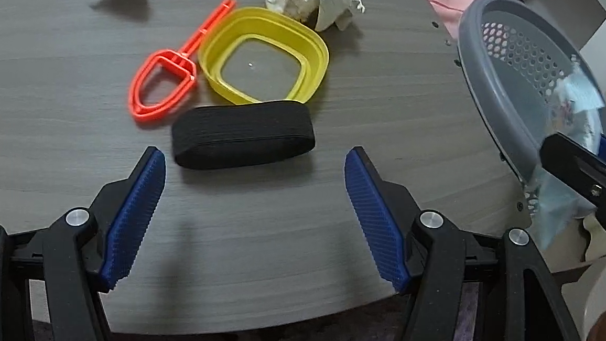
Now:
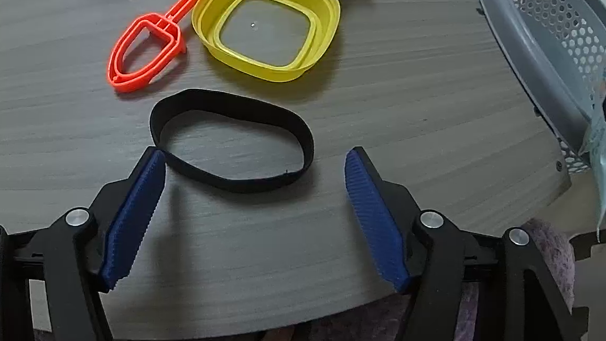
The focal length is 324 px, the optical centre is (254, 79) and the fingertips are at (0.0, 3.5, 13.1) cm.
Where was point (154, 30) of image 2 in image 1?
[169, 65]
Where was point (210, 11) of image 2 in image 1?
[214, 48]
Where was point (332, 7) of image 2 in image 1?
[321, 53]
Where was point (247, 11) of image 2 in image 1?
[245, 50]
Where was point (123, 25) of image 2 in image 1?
[136, 53]
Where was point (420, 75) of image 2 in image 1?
[395, 119]
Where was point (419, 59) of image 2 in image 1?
[396, 105]
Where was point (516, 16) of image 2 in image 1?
[489, 68]
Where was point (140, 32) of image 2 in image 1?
[156, 66]
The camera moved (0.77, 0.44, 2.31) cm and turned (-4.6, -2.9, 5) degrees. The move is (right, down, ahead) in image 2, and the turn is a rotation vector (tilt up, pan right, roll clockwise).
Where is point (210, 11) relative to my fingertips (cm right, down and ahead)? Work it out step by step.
Match in image 1: (214, 48)
Lens distortion: small
With the camera's turn undone = (214, 48) rotated by (4.6, 2.9, -5) degrees = (227, 25)
Parallax in x = 227 - 210 = 17 px
Pixels from centre = 227 - 254 = -27 px
Depth = (focal length * move right - pixels from centre * move ahead) / parallax = (324 * 0.77 - (-27) * 2.31) / 17 = (249.48 - (-62.37)) / 17 = 311.85 / 17 = 18.3 cm
Right of the camera = (x - centre x) * depth / focal length = (210 - 254) * 18.3 / 324 = -2.5 cm
Down from the camera = (y - centre y) * depth / focal length = (11 - 79) * 18.3 / 324 = -3.8 cm
Offset = (right, down, depth) - fingertips = (-2.5, -3.8, 18.3) - (0.0, 3.5, 13.1) = (-2.5, -7.3, 5.2) cm
Is that point where the fingertips would close? no
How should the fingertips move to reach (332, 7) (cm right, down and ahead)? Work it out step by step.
Match in image 1: (321, 53)
Lens distortion: too large to triangulate
Depth by eye ≈ 17.1 cm
Right of the camera ≈ 4.2 cm
Down from the camera ≈ -4.0 cm
Offset = (right, down, depth) - fingertips = (4.2, -4.0, 17.1) - (0.0, 3.5, 13.1) = (4.2, -7.5, 4.0) cm
Is that point where the fingertips would close? no
